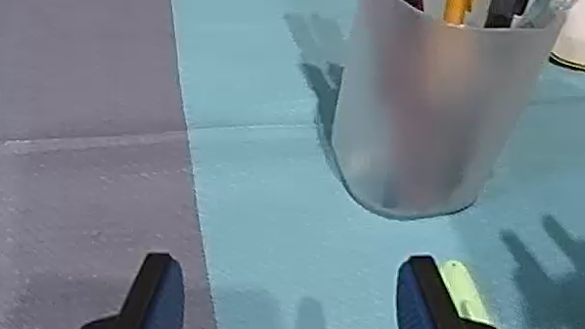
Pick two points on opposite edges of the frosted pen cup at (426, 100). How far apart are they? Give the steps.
Real size: about 6.8 cm
Edges: (343, 73), (512, 129)
Size in the image = sqrt((512 - 343)^2 + (129 - 73)^2) = 178 px
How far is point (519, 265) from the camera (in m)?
0.23
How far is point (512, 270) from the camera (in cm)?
22.7
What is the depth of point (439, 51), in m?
0.19
